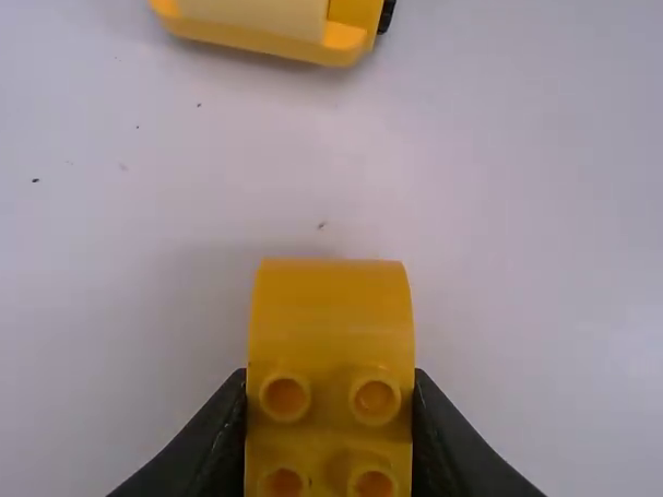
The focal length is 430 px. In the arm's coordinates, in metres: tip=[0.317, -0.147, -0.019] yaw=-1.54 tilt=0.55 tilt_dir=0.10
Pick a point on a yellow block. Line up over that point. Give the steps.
Yellow block: pixel (330, 324)
Where the gripper would land: (325, 393)
Error right in the picture ≈ 0.002 m
Error up in the picture ≈ 0.017 m
Picture right, in the arm's axes = (cos(yaw), sin(yaw)) = (cos(-1.54), sin(-1.54)) = (0.031, -1.000)
Picture up, in the arm's axes = (-sin(yaw), cos(yaw)) = (1.000, 0.031)
Move = error right × picture right + error up × picture up = 0.002 × (0.031, -1.000) + 0.017 × (1.000, 0.031) = (0.017, -0.001) m
Target = tip + move = (0.317, -0.147) + (0.017, -0.001) = (0.334, -0.148) m
Distance to move = √(0.017² + (-0.001)²) = 0.017 m
Already lined up (within 0.02 m)? 0.017 < 0.02, so yes
